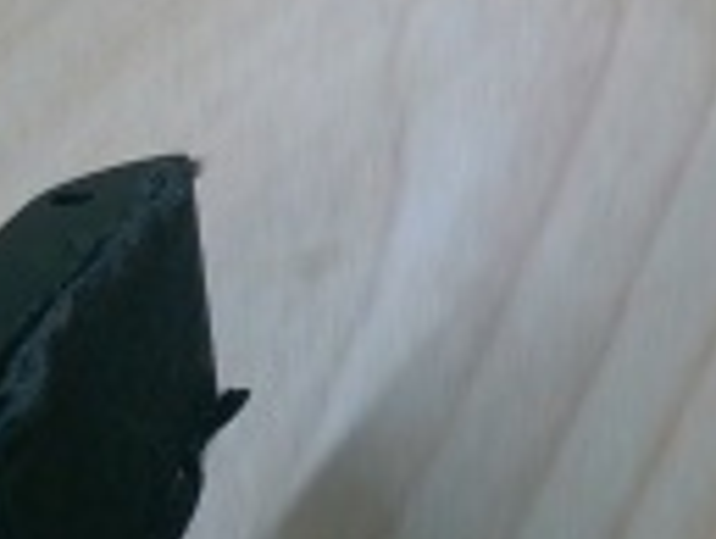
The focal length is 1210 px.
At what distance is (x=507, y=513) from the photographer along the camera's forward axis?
0.11 meters

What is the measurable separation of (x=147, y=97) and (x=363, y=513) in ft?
0.18

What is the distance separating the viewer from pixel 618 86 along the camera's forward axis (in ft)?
0.42

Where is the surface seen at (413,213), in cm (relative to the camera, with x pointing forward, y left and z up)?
(12.6, -0.6, 0.6)

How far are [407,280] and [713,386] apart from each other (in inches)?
1.27

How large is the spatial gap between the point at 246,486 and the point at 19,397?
4.4cm

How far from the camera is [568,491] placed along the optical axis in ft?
0.36

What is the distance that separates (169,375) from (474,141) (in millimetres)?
47

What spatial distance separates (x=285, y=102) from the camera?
0.13 metres

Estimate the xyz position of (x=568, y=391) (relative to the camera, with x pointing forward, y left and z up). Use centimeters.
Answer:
(11.4, -2.0, -1.2)

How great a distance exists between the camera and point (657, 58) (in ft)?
0.42

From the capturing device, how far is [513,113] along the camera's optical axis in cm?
12.8

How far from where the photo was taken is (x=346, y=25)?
137 mm

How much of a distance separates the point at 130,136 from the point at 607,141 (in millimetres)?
52

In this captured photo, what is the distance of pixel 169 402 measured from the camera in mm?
95

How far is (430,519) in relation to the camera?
0.368 feet

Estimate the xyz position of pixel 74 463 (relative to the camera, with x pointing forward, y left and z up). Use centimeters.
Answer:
(8.1, 1.8, -1.2)
